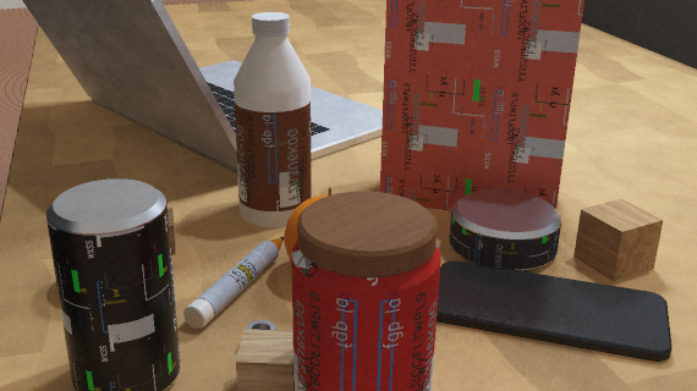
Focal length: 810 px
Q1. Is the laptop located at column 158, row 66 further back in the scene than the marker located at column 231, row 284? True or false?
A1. true

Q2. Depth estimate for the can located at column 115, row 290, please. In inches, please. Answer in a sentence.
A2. The depth of the can located at column 115, row 290 is 17.2 inches.

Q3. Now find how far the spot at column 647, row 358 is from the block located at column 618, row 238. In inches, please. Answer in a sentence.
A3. The estimated distance from the spot at column 647, row 358 to the block located at column 618, row 238 is 4.2 inches.

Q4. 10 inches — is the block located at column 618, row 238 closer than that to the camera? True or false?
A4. false

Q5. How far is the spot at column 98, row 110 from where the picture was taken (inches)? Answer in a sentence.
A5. The spot at column 98, row 110 has a depth from the camera of 37.4 inches.

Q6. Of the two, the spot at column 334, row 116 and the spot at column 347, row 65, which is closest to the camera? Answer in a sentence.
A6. Of the spot at column 334, row 116 and the spot at column 347, row 65, the lower depth value goes to the spot at column 334, row 116.

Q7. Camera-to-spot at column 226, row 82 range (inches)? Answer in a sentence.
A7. The depth of the spot at column 226, row 82 is 40.0 inches.

